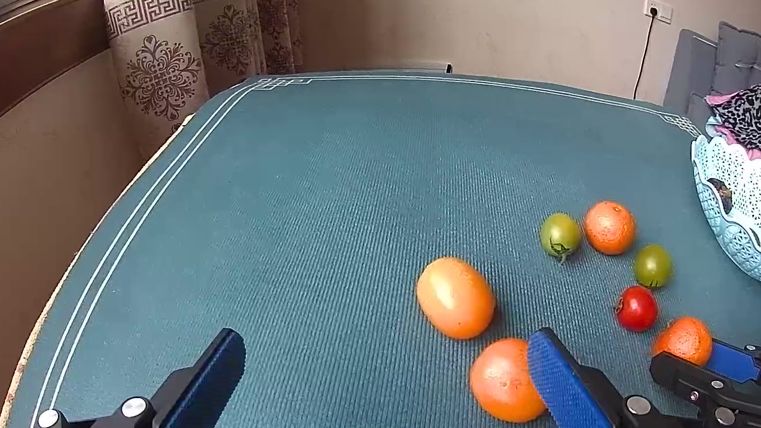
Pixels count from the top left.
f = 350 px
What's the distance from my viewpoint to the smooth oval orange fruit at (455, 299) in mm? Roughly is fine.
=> About 167 millimeters.
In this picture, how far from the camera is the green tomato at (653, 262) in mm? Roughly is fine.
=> About 187 millimeters.
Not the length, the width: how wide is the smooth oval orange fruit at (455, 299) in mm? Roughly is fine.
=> About 44 millimeters.
